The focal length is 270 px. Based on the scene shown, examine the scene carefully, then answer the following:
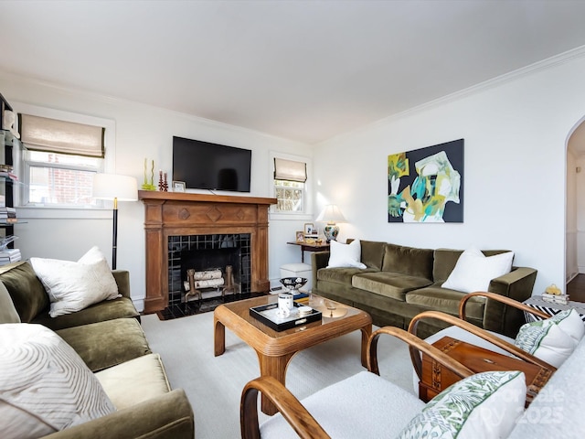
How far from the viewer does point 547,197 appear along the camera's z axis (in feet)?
8.31

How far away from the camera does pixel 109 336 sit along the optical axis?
1.55 meters

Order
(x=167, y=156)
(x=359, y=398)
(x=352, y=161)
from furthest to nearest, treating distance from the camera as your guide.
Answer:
1. (x=352, y=161)
2. (x=167, y=156)
3. (x=359, y=398)

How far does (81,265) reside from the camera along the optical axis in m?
2.08

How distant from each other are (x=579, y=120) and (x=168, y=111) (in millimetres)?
4404

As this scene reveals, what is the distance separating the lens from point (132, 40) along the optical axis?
2234 mm

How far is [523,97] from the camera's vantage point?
2.69m

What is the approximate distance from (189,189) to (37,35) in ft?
6.80

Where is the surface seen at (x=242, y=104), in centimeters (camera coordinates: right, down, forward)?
(-63, -145, 344)

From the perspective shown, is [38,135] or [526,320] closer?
[526,320]

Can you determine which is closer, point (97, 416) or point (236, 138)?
point (97, 416)

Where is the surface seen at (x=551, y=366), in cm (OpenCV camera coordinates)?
(110, 62, 115)

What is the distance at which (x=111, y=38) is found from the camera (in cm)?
221

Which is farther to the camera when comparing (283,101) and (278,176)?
(278,176)

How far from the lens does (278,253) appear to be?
468 centimetres

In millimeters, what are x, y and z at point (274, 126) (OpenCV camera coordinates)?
(-276, -1436, 4207)

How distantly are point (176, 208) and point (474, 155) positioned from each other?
12.0ft

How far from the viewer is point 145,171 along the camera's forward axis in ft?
11.5

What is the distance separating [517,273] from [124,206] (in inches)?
164

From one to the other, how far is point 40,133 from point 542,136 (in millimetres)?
5066

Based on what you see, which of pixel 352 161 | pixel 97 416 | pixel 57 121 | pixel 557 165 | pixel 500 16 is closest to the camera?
pixel 97 416

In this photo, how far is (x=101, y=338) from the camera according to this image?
59.8 inches

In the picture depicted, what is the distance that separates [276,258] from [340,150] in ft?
7.05
